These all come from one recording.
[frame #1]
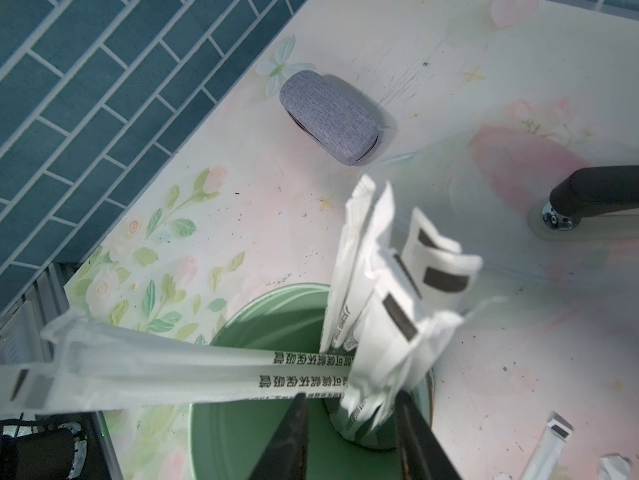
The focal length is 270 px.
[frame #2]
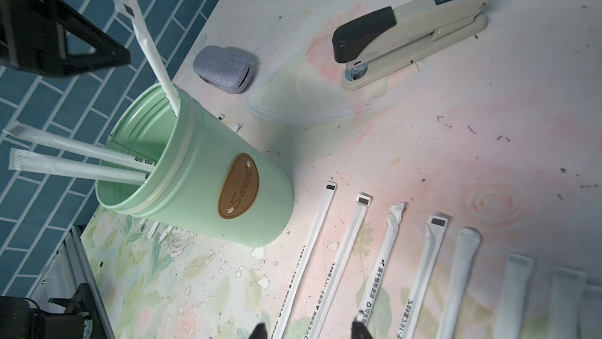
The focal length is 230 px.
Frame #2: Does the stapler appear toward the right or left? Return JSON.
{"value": "right"}
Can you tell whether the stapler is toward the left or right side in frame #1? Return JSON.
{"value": "right"}
